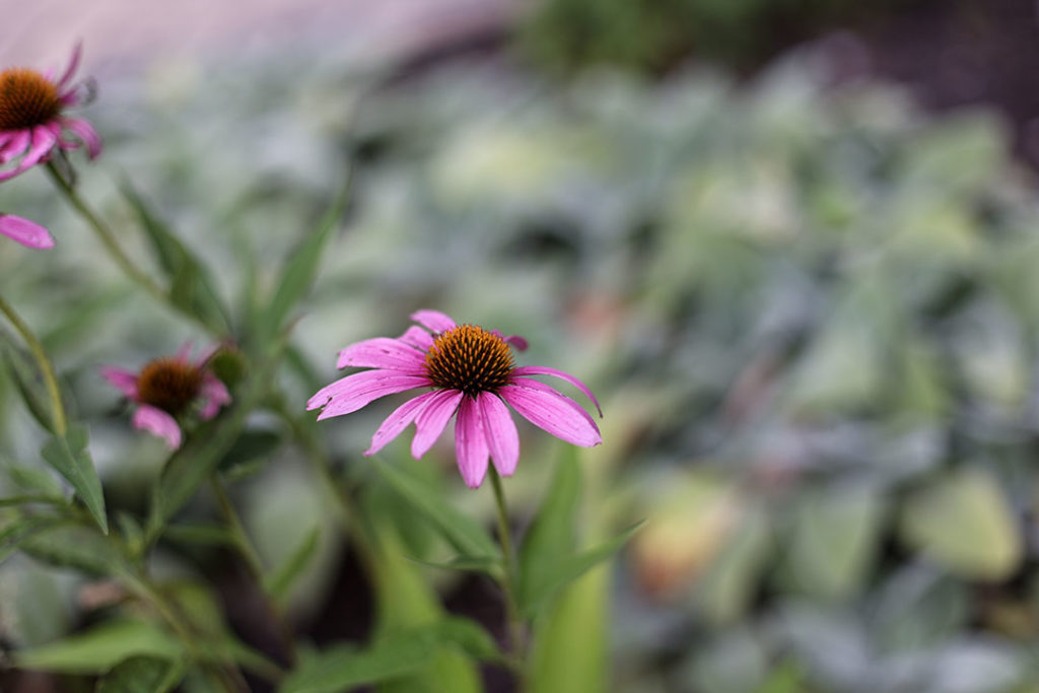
### How much jaw opening does the pink petal seen at [360, 391] require? I need it in inches. Answer in a sentence.
The true width of the pink petal seen at [360, 391] is 0.4in.

### How much jaw opening does the flower disc florets seen at [470, 360] require? I need it in inches. Answer in a sentence.
The true width of the flower disc florets seen at [470, 360] is 1.0in.

### Estimate the distance from the camera to the flower disc florets seen at [470, 360]. I need it in inches. Answer in a sentence.
Measured from the camera, the flower disc florets seen at [470, 360] are 14.9in away.

### Compute the norm of the vector from the thin plant stem seen at [509, 572] to the green leaf seen at [99, 649]. I need it in inches. Answer in a sentence.
The thin plant stem seen at [509, 572] and the green leaf seen at [99, 649] sit about 7.2in from each other.

### closer one? the green leaf seen at [99, 649] / the thin plant stem seen at [509, 572]
Answer in a sentence.
Between the green leaf seen at [99, 649] and the thin plant stem seen at [509, 572], the one closer to the camera is the thin plant stem.

### From the image, estimate how long the pink petal seen at [360, 391] really is. I need it in inches. Answer in a sentence.
In the real world, the longest dimension of the pink petal seen at [360, 391] is about 1.4in.

### How far back from the lens is the pink coneflower seen at [457, 390]? I need it in inches. Answer in a sentence.
The camera depth at the pink coneflower seen at [457, 390] is 14.8in.

### Depth to the pink petal seen at [360, 391], please. I need it in inches. Answer in a sentence.
The depth of the pink petal seen at [360, 391] is 14.4in.

